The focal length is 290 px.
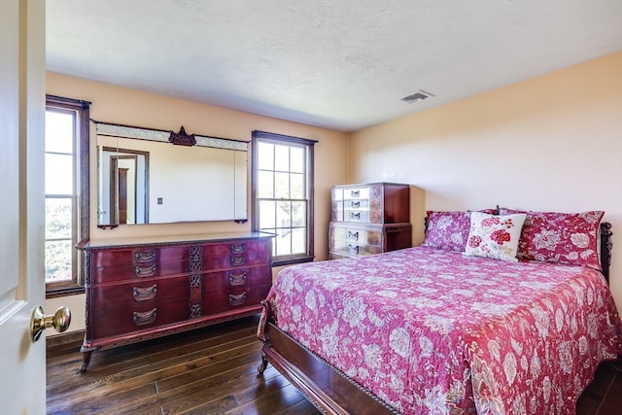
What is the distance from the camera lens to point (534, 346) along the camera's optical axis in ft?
4.11

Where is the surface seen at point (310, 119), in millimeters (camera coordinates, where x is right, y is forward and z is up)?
(-6, 3877, 1180)

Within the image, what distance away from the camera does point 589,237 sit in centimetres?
219

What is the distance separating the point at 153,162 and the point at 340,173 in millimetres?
2647

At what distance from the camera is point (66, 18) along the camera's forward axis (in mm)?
1834

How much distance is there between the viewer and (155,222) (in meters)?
3.02

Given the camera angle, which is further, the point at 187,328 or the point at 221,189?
the point at 221,189

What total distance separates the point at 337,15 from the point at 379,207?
214cm

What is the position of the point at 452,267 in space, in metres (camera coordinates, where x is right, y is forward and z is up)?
(1.07, 2.20, -0.46)

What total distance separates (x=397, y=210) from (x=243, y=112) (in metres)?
2.26

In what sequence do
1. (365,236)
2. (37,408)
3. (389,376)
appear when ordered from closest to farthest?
(37,408) → (389,376) → (365,236)

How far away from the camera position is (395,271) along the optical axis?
206 centimetres

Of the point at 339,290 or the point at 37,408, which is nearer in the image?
the point at 37,408

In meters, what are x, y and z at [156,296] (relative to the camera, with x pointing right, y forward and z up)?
(-1.33, 2.51, -0.77)

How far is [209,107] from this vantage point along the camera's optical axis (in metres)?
3.37

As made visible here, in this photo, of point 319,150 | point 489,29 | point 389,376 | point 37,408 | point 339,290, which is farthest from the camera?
point 319,150

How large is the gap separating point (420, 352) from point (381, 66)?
7.14 ft

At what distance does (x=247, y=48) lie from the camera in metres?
2.17

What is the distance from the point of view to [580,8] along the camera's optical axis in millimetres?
1750

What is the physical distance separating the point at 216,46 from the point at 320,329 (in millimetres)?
2092

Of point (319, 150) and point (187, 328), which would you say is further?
point (319, 150)

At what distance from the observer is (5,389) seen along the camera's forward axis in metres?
0.50

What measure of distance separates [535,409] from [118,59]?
3390 millimetres
